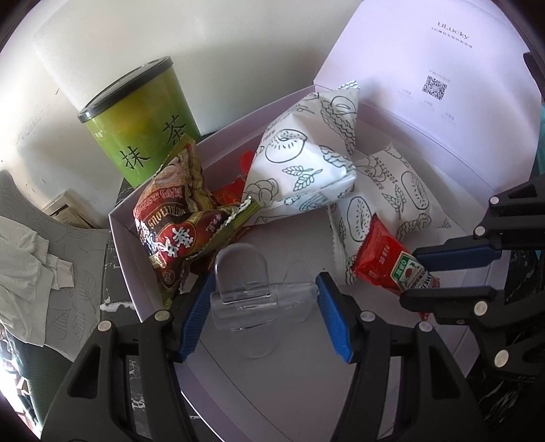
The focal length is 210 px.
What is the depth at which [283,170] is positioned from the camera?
10.7 cm

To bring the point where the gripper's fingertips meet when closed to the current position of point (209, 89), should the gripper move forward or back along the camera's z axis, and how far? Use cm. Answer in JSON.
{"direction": "forward", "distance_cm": 5.3}

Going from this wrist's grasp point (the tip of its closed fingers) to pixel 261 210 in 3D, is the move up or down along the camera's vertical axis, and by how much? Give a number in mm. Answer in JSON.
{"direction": "up", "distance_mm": 39}

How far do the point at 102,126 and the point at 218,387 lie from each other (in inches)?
7.13

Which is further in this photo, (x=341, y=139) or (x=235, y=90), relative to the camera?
(x=235, y=90)

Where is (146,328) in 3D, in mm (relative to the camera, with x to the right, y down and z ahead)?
(-45, 42, 62)

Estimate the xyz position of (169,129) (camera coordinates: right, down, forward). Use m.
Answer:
(-0.070, -0.064, 0.131)

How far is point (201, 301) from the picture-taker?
88mm

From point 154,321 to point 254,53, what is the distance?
0.228 m

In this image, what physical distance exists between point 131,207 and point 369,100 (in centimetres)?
21.1

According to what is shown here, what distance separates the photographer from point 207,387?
88mm

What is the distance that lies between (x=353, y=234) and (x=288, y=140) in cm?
6.5

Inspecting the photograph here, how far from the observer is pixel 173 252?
0.317 ft

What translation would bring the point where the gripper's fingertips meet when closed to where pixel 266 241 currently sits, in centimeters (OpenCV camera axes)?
(0.0, -1.8, 2.2)

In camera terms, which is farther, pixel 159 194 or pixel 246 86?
pixel 246 86

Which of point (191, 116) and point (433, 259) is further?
point (191, 116)

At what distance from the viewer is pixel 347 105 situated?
115 millimetres

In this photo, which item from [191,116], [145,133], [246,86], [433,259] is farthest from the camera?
[246,86]

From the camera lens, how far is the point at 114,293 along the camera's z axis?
14.9 centimetres

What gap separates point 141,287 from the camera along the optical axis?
98mm

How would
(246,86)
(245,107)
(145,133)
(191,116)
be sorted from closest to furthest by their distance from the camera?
(145,133), (191,116), (246,86), (245,107)

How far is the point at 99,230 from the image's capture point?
53.7 cm

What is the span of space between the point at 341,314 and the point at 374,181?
82mm

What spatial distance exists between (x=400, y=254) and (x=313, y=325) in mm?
68

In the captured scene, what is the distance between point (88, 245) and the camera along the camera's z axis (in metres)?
0.485

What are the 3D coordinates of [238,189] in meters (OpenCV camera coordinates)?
(-0.021, -0.023, 0.161)

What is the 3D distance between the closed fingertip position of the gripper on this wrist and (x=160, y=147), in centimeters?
11.6
